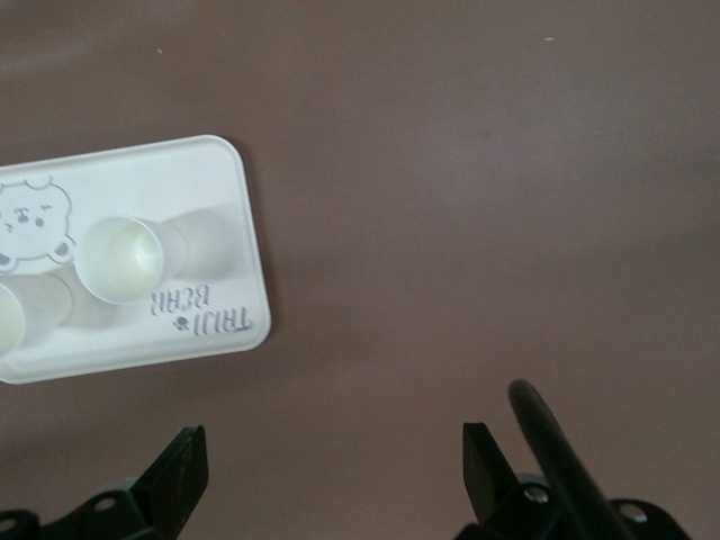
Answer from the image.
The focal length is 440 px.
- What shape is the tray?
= The tray is a rectangle with rounded corners.
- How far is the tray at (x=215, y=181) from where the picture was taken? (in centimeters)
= 43.9
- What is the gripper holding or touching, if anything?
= Nothing
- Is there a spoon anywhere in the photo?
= No, there is no spoon in view.
